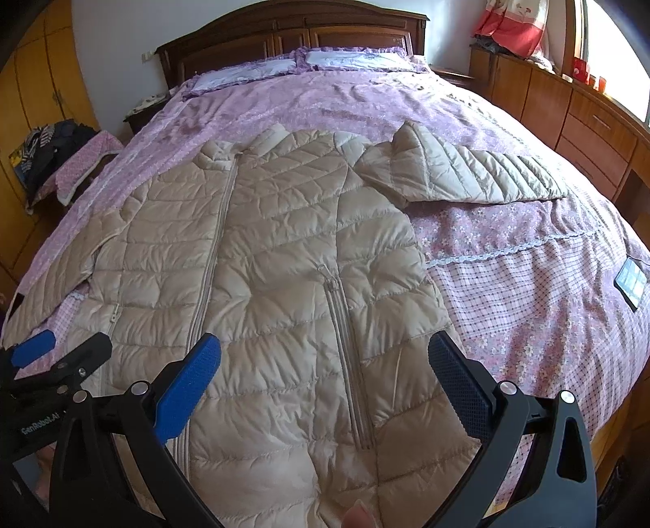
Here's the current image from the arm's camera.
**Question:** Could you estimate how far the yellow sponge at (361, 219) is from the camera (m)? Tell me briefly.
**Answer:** I can't spot any yellow sponge.

